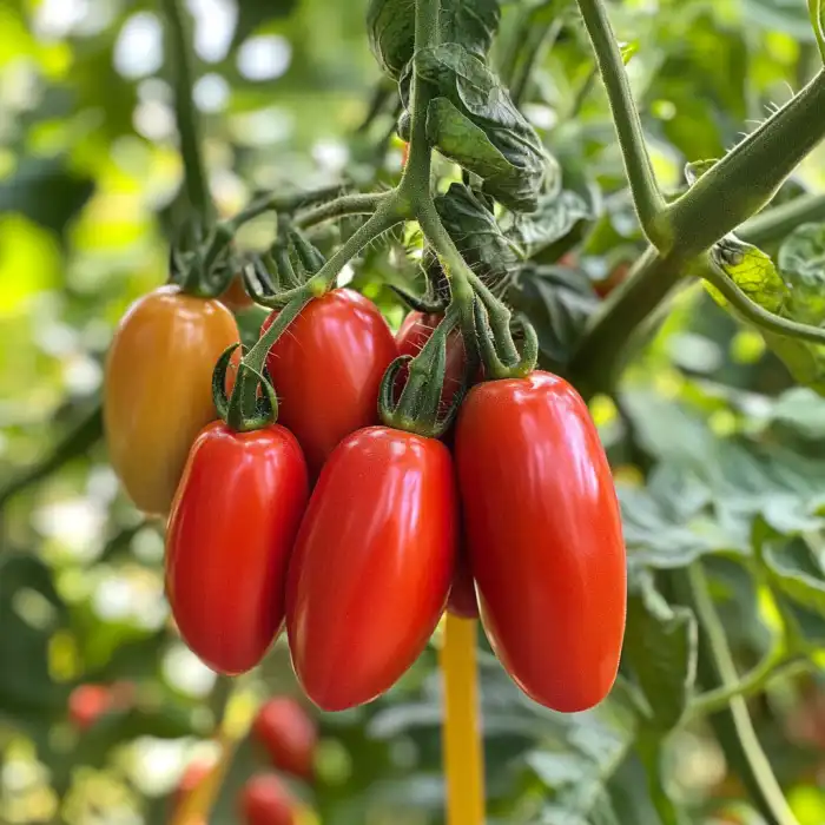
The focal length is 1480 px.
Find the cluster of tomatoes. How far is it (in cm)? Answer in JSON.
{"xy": [367, 506], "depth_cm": 26.1}
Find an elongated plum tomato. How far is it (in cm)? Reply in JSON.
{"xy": [542, 538], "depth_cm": 26.0}
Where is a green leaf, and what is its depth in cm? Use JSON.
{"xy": [482, 126], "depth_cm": 26.1}
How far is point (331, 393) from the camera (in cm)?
28.0
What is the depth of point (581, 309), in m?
0.34
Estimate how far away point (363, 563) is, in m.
0.26
